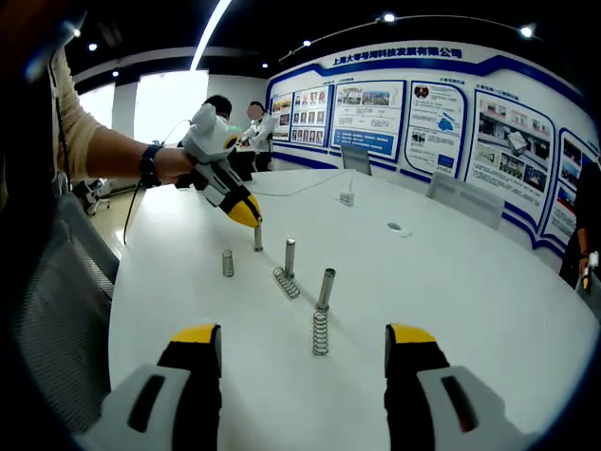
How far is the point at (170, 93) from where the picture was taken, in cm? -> The camera is 286.0 centimetres from the point at (170, 93).
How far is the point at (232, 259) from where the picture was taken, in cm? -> The camera is 28.6 centimetres from the point at (232, 259).
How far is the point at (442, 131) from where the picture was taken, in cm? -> The camera is 147.8 centimetres from the point at (442, 131).
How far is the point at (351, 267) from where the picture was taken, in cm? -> The camera is 30.6 centimetres from the point at (351, 267).
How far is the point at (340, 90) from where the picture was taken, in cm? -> The camera is 242.3 centimetres from the point at (340, 90).
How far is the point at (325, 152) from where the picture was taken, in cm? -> The camera is 301.5 centimetres from the point at (325, 152).
